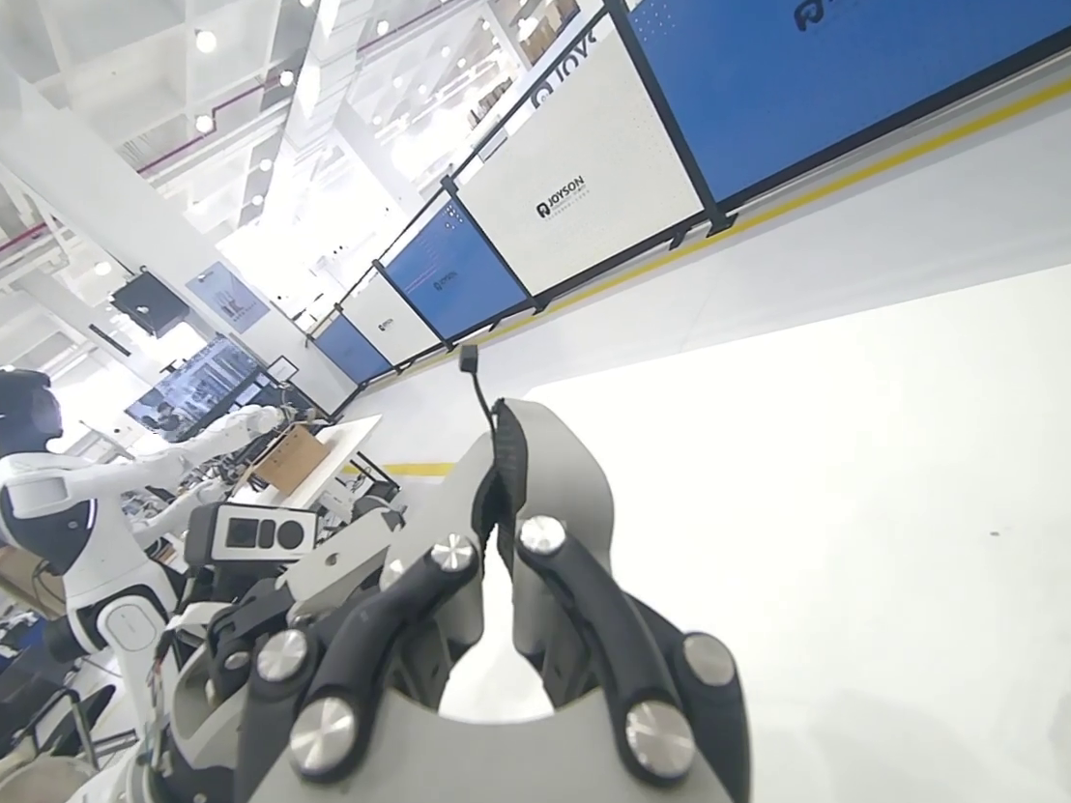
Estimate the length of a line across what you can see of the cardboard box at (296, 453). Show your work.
Physical size: about 23.7 cm
Endpoints: (268, 484), (314, 434)
Size in pixels = sqrt((314 - 268)^2 + (484 - 434)^2) = 68 px
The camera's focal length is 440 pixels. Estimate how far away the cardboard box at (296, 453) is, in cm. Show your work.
Distance = focal length * physical size / size in pixels = 440 * 23.7 / 68 = 153.4 cm
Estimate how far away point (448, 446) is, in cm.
251.8
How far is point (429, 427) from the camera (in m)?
2.964
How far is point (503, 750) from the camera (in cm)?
6.1
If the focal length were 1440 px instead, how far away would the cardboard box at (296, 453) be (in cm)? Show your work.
Distance = focal length * physical size / size in pixels = 1440 * 23.7 / 68 = 501.9 cm
